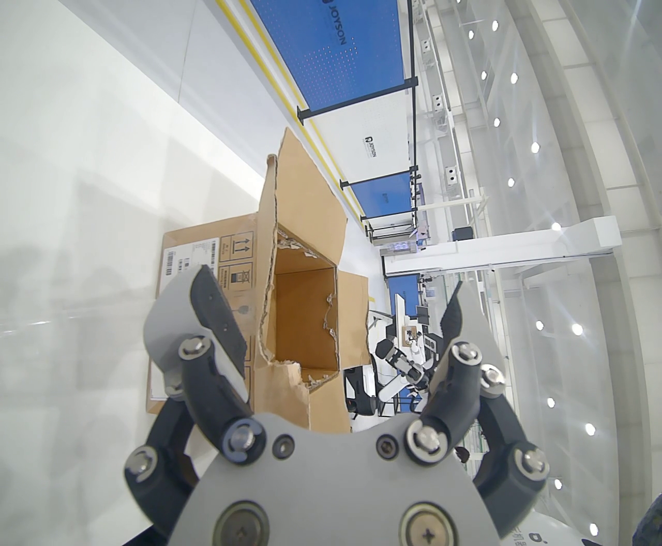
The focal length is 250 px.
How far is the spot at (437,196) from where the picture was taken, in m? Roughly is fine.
The depth is 5.96m.

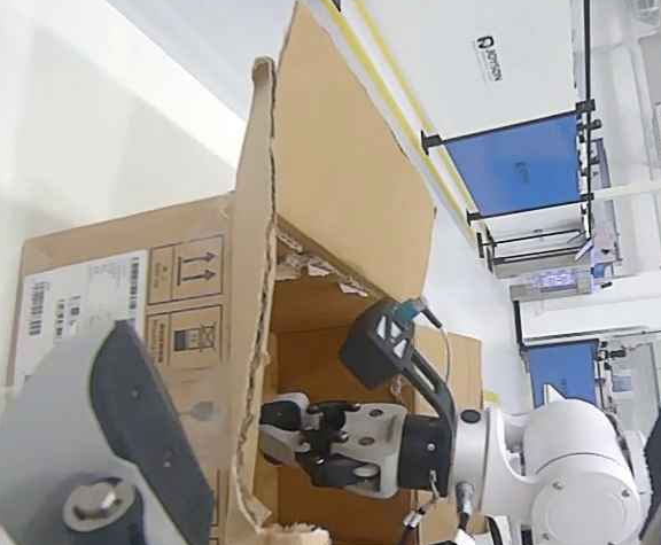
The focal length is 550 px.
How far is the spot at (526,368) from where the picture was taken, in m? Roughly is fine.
The depth is 6.39m.

